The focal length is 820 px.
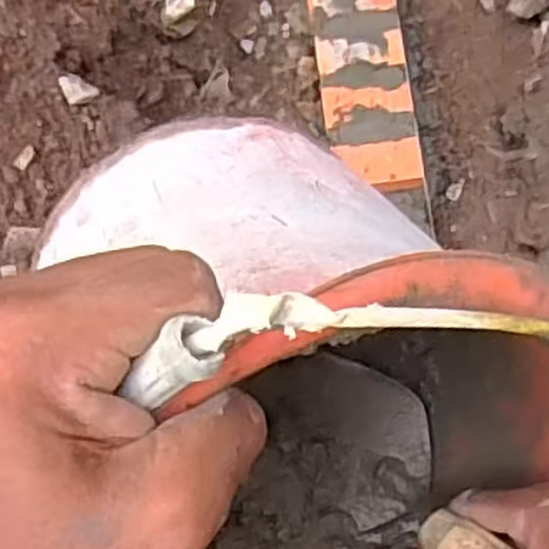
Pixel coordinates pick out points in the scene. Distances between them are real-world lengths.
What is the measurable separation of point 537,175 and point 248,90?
0.56m

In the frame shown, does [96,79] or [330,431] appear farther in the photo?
[96,79]

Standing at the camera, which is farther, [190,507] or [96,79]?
[96,79]

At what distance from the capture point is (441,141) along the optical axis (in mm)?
1432

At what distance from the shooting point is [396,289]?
0.773 ft

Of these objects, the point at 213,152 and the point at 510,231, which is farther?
the point at 510,231

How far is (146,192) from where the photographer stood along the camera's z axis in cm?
34.3

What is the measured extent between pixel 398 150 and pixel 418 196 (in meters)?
0.09

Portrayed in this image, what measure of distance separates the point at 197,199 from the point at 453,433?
0.23 meters

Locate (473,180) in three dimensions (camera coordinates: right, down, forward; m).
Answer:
(0.347, -0.164, 1.417)

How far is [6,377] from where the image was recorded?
0.18 meters

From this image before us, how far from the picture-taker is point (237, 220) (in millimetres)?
304

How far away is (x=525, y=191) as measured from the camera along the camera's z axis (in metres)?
1.29

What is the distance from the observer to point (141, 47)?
1.31 m

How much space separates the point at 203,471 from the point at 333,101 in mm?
1257

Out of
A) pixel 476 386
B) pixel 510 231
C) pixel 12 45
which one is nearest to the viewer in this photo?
pixel 476 386

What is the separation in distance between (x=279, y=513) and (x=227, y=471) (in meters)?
0.26

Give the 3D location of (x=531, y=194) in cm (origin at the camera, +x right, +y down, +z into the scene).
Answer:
(39.9, -12.4, 125.1)

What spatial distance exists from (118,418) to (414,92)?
4.266 ft

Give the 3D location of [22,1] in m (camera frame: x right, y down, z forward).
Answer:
(-0.346, -0.377, 1.223)

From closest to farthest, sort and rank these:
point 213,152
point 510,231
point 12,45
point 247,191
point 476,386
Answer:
point 247,191 < point 213,152 < point 476,386 < point 12,45 < point 510,231

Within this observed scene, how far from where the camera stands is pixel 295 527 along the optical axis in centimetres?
46.2

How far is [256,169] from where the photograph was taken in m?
0.34
